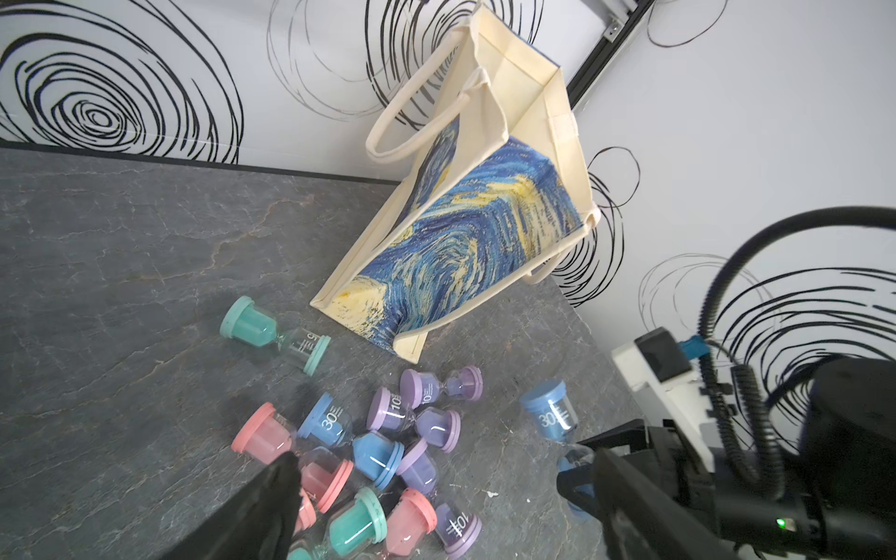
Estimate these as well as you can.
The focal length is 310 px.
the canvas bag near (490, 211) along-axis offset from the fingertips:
25.3cm.
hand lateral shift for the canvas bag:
Right 4.6cm.
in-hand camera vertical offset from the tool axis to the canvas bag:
Up 0.5cm.
